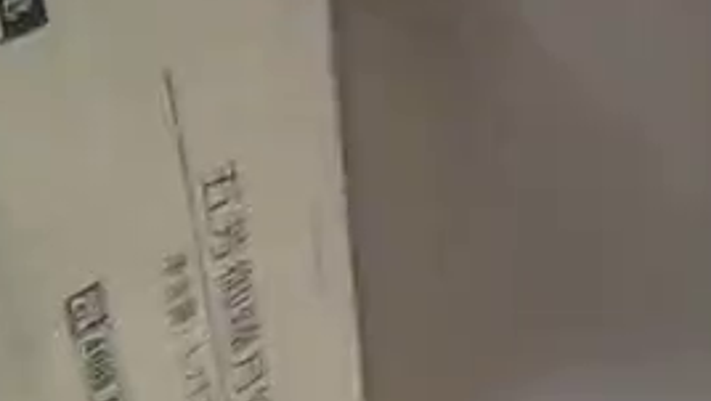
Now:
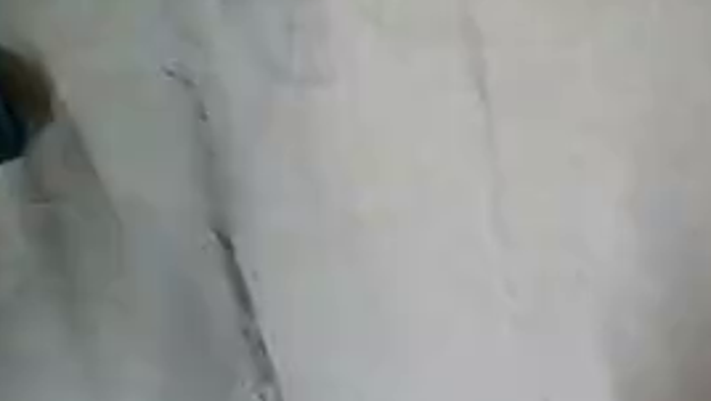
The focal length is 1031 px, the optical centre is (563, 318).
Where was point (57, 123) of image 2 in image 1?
out of view
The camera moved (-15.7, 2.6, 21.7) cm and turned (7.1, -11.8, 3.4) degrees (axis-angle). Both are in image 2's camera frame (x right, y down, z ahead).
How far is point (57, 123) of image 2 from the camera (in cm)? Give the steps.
Match in image 1: out of view, so can't triangulate
Depth: about 16.9 cm
